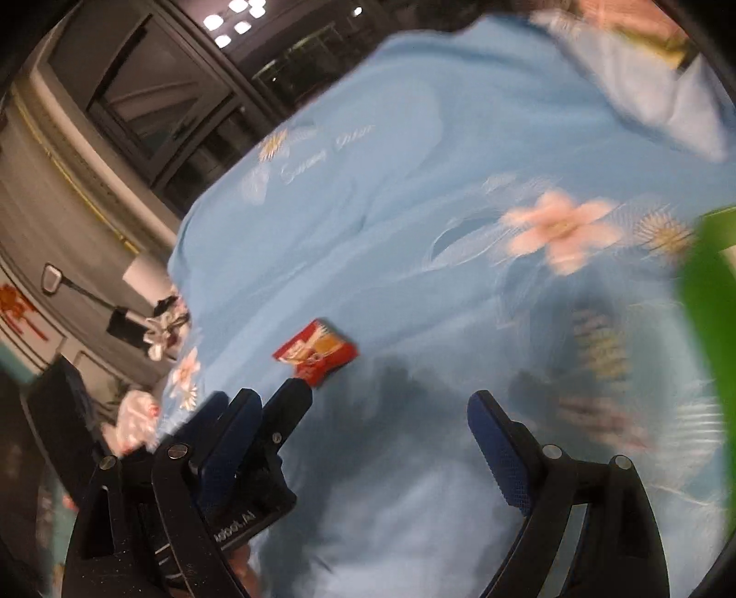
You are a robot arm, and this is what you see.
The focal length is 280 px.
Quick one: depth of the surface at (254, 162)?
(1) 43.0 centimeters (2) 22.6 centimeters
(1) 43.0 centimeters
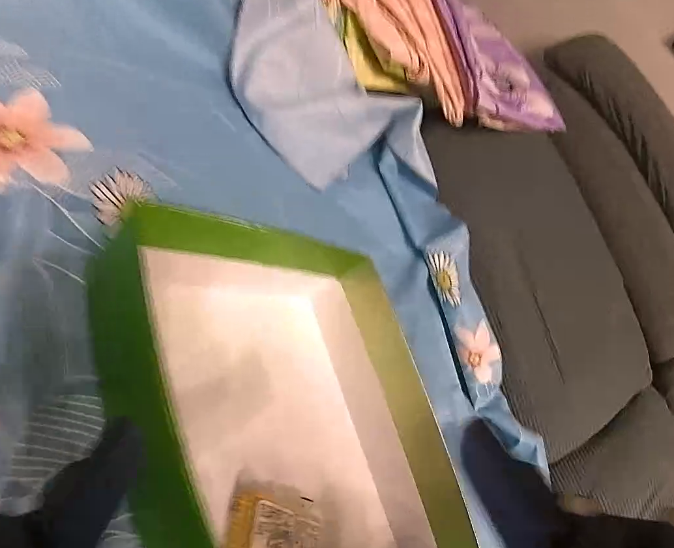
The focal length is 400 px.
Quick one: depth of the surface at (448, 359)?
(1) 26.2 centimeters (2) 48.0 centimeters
(2) 48.0 centimeters
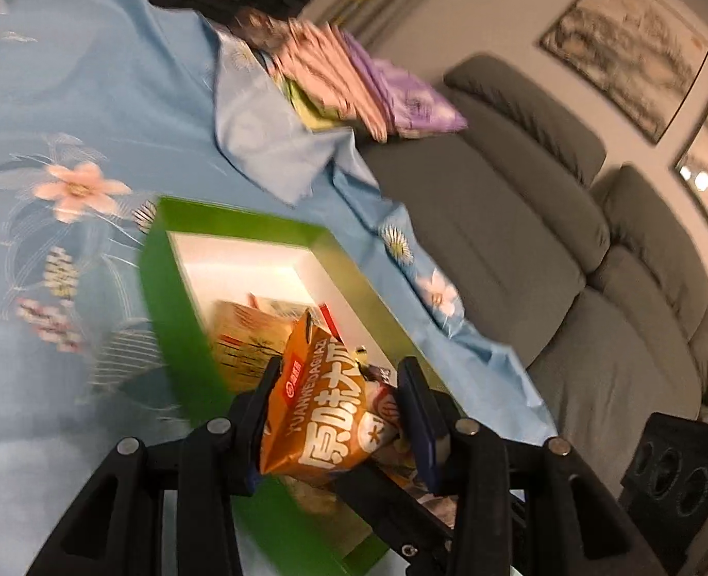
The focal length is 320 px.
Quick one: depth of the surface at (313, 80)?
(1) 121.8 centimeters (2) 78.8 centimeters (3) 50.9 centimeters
(3) 50.9 centimeters
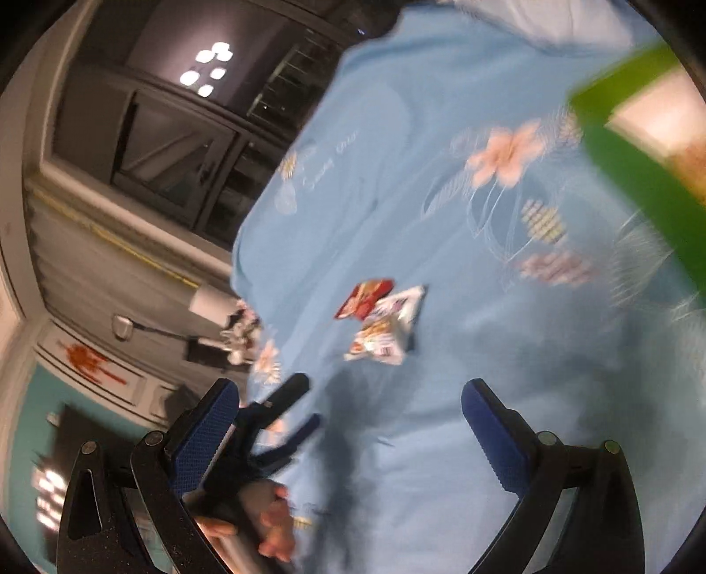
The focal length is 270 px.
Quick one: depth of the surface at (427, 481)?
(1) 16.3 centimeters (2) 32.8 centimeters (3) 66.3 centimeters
(1) 16.3 centimeters
